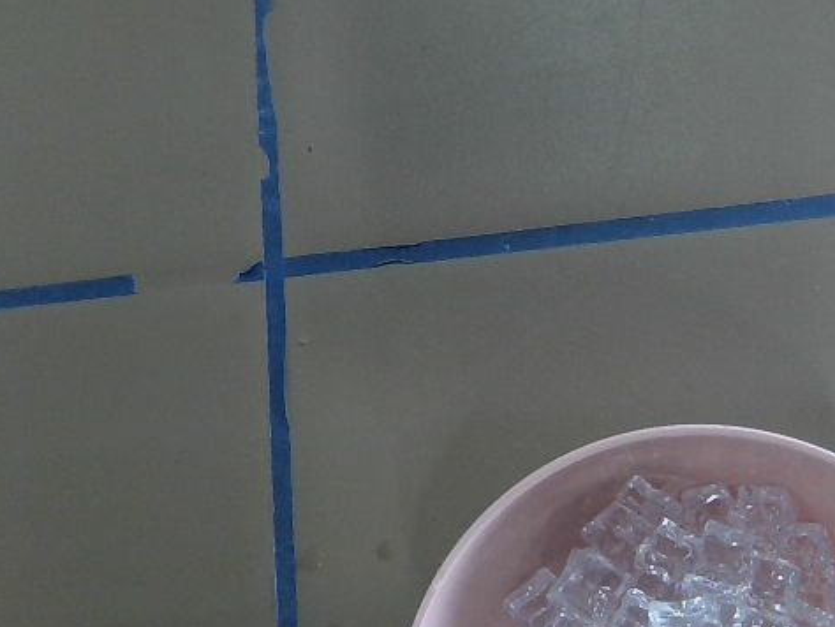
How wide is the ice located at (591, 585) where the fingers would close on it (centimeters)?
2.4

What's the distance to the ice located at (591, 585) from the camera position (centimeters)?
32.1

